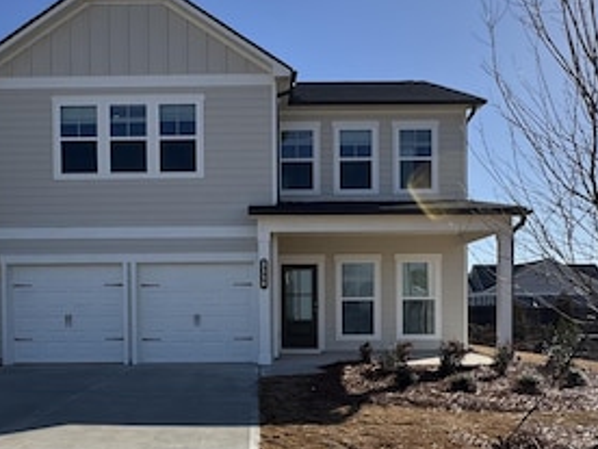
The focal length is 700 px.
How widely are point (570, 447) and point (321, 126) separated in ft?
36.9

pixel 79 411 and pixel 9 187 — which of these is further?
pixel 9 187

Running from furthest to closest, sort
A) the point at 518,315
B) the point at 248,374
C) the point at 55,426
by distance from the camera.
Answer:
1. the point at 518,315
2. the point at 248,374
3. the point at 55,426

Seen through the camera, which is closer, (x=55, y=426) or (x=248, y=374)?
(x=55, y=426)

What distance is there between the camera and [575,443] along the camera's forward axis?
6531mm

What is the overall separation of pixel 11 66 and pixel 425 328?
1045 centimetres

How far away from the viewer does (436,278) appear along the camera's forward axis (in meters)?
16.1

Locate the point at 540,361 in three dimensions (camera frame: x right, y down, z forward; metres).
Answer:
(5.00, 2.88, 14.59)

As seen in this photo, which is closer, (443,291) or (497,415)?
(497,415)

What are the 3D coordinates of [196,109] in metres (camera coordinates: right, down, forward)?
(-2.13, -2.28, 14.62)

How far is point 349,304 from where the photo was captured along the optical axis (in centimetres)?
1606

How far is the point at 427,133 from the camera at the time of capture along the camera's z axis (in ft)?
54.9

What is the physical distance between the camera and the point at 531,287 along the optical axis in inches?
1603

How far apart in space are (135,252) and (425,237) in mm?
6510

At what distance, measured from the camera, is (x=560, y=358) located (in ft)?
34.9

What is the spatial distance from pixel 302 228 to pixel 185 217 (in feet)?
7.88

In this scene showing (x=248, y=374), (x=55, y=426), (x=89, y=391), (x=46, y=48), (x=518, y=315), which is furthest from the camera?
(x=518, y=315)

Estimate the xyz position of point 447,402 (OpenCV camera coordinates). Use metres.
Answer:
(1.99, 2.40, 9.28)

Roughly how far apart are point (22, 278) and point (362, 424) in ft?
29.5

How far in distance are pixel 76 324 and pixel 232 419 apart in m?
6.85

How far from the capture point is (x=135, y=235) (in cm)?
1417

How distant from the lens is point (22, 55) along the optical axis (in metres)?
14.5

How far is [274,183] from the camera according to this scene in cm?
1445
